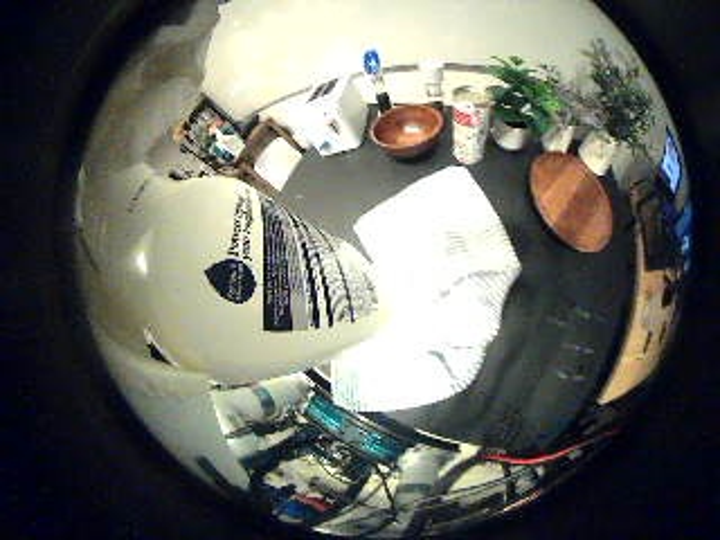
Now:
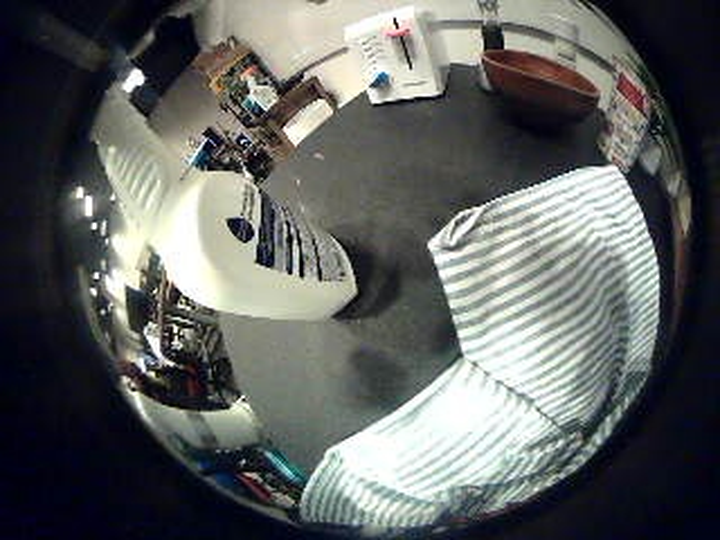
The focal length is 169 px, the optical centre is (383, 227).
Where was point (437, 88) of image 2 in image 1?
[357, 142]
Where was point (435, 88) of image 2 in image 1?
[355, 143]
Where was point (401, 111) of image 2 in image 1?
[340, 160]
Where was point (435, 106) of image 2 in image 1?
[357, 155]
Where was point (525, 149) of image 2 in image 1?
[399, 175]
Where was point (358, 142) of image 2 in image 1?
[321, 186]
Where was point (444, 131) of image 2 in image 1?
[361, 173]
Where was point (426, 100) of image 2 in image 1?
[351, 151]
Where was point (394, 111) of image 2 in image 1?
[336, 161]
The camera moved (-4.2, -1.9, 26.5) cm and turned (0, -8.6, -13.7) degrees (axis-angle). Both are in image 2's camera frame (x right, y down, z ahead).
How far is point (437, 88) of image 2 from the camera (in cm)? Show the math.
Match in image 1: (357, 142)
Lens distortion: too large to triangulate
Depth ≈ 25.0 cm
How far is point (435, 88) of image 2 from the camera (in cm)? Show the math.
Match in image 1: (355, 143)
Lens distortion: too large to triangulate
Depth ≈ 25.0 cm
